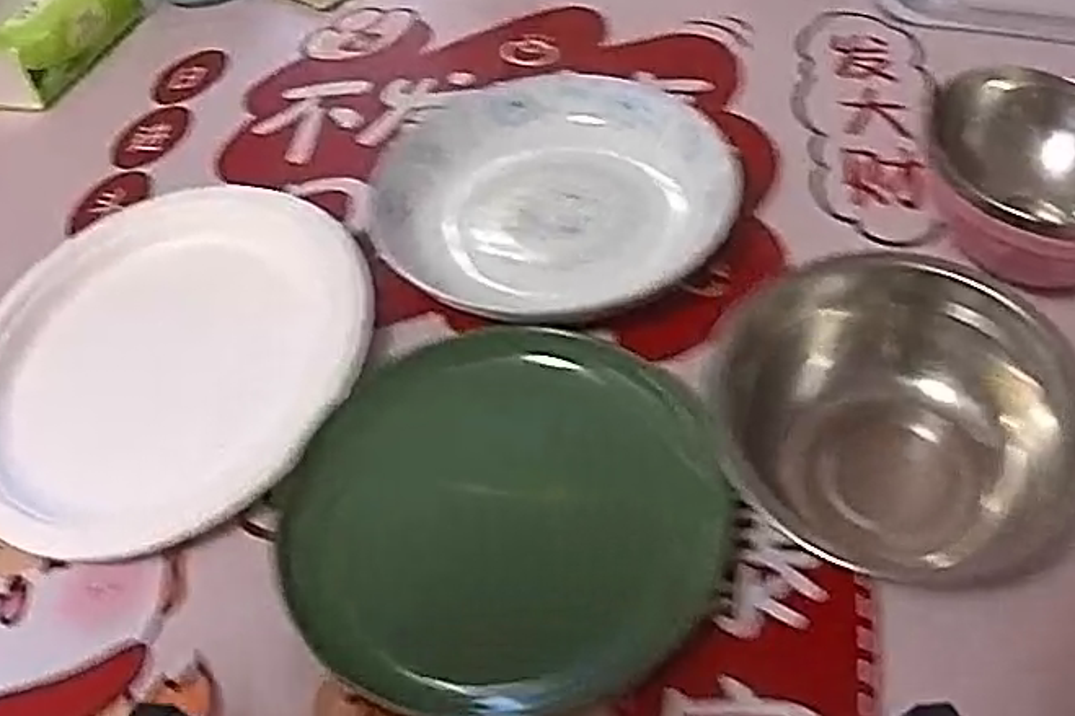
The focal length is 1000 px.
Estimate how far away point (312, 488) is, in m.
0.400
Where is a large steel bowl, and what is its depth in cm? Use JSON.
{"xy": [909, 415], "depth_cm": 40.5}
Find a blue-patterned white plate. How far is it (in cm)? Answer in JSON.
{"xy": [558, 203], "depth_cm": 49.5}
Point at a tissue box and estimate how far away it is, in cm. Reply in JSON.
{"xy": [48, 23], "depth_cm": 61.7}
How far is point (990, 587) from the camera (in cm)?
35.6
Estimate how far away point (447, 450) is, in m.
0.411
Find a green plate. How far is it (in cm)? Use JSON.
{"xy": [504, 525], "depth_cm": 39.1}
